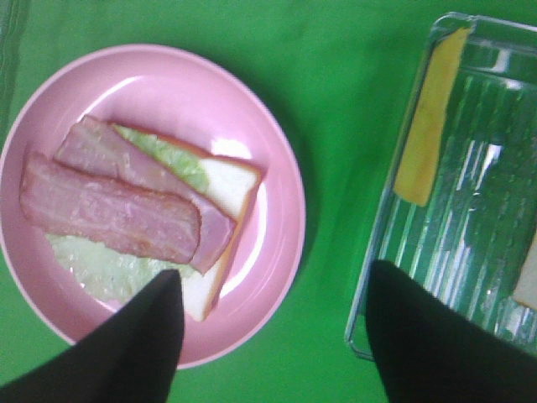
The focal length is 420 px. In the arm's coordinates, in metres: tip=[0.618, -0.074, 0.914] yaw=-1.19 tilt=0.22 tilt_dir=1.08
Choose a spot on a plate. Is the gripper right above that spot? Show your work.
Plate: pixel (161, 88)
Going straight down, the gripper lands at: (296, 193)
Gap right in the image ≈ -0.095 m
Gap up in the image ≈ 0.063 m
Image right, in the arm's axes = (cos(yaw), sin(yaw)) = (cos(-1.19), sin(-1.19)) = (0.372, -0.928)
Image up, in the arm's axes = (-sin(yaw), cos(yaw)) = (0.928, 0.372)
Move = gap right × image right + gap up × image up = -0.095 × (0.372, -0.928) + 0.063 × (0.928, 0.372) = (0.023, 0.112) m
New position = tip + move = (0.618, -0.074) + (0.023, 0.112) = (0.641, 0.038) m
Length of the move = √(0.023² + 0.112²) = 0.114 m
Lined up (within 0.02 m)? 0.114 ≥ 0.02, so no
